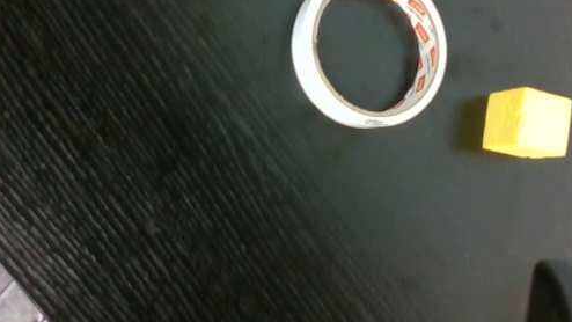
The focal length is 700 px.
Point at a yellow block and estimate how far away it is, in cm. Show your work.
Pixel: (527, 124)
Edges: (522, 158), (532, 88)
Size in the image = √((532 − 522)² + (158 − 88)²) = 71 px
True size ≈ 4.8 cm
Distance = focal length × true size ÷ size in the image = 700 × 4.8 ÷ 71 = 47.3 cm
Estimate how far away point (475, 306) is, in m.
0.472
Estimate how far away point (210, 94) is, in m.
0.409
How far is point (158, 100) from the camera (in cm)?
39.7
